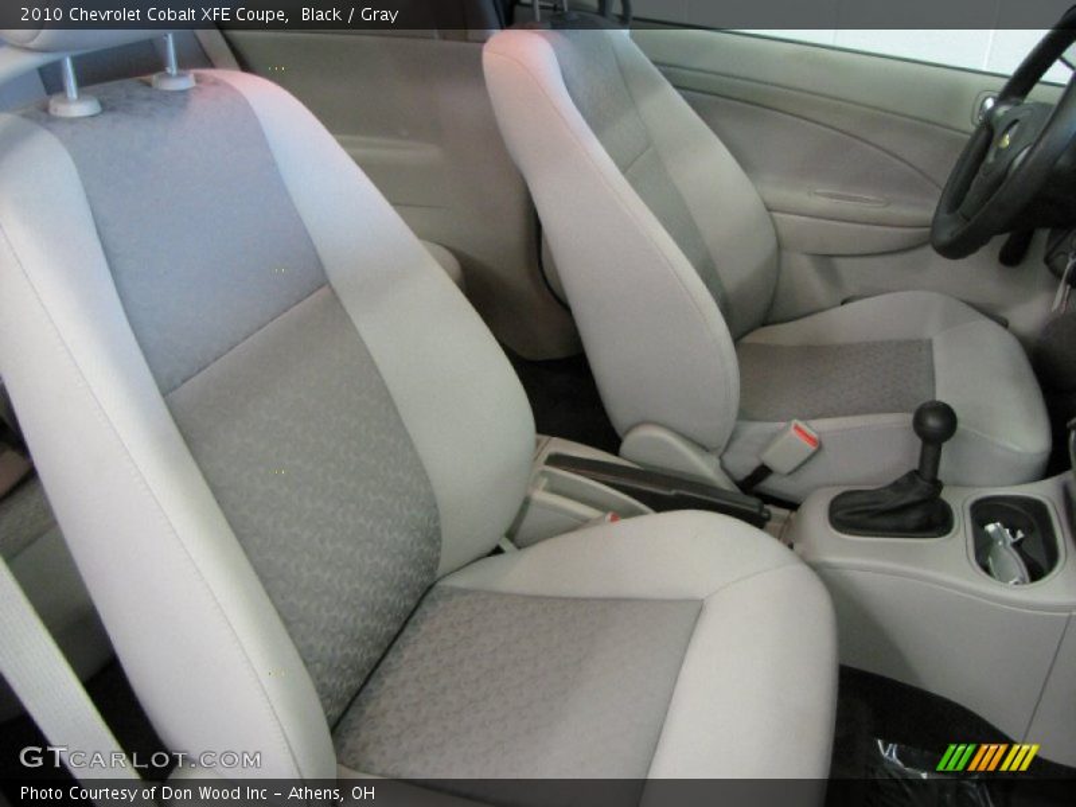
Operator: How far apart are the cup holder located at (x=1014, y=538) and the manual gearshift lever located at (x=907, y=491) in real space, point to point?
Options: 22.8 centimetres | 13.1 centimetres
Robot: 13.1 centimetres
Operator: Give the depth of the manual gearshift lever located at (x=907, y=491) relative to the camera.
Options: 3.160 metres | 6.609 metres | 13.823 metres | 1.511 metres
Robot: 1.511 metres
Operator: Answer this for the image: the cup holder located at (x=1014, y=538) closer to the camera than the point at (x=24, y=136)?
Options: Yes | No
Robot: No
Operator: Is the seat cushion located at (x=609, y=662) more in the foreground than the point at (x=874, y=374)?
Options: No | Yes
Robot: Yes
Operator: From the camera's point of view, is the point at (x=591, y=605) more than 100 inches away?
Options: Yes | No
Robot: No
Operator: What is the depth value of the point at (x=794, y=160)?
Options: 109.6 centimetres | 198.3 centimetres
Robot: 198.3 centimetres
